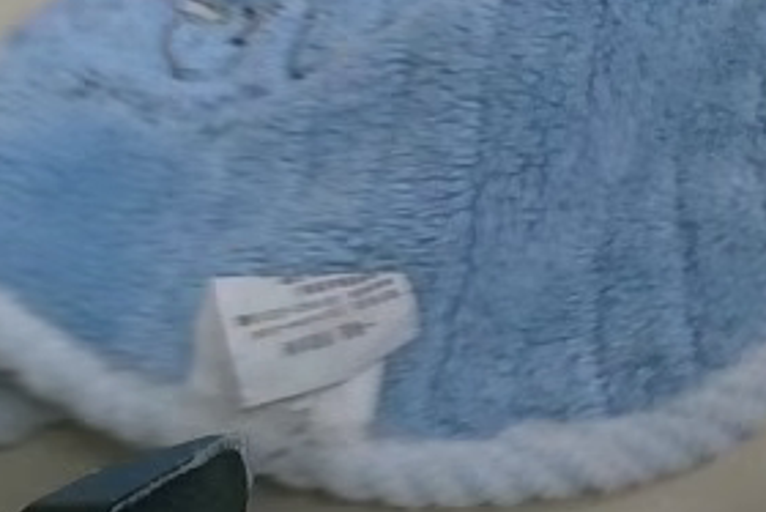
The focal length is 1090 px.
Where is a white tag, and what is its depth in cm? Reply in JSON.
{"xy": [299, 335], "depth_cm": 13.5}
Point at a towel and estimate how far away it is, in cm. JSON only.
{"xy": [417, 162], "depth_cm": 15.5}
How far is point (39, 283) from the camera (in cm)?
13.4
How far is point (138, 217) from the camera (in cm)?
14.7
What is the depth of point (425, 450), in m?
0.134
